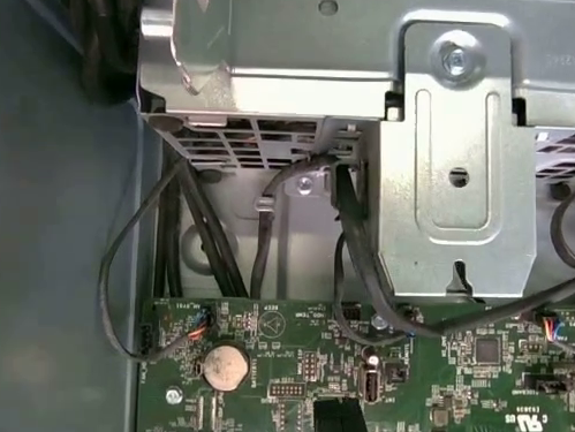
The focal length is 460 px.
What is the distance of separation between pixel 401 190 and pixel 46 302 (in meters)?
0.11

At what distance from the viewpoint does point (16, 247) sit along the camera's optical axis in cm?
12.4

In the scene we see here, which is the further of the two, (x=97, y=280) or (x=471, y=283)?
(x=97, y=280)

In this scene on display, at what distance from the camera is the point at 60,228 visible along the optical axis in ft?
0.48

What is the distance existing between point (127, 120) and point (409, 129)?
0.403 feet

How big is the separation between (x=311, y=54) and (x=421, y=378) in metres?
0.15

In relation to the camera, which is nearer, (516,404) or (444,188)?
(444,188)

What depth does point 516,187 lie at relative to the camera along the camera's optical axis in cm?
13.4

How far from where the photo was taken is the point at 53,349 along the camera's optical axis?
14.2 centimetres

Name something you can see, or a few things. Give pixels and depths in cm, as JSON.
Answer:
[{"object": "coin battery", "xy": [224, 368], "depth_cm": 20.4}]

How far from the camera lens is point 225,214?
0.770ft

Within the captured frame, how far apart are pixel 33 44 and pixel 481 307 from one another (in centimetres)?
20.2

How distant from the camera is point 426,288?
0.13 m

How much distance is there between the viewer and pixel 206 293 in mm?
231

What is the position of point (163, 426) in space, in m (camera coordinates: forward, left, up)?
(0.208, 0.057, -0.096)

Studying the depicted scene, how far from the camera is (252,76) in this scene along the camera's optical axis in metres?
0.14

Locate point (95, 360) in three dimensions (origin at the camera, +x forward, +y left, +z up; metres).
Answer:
(0.171, 0.071, -0.053)

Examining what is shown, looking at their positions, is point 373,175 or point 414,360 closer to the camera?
point 373,175
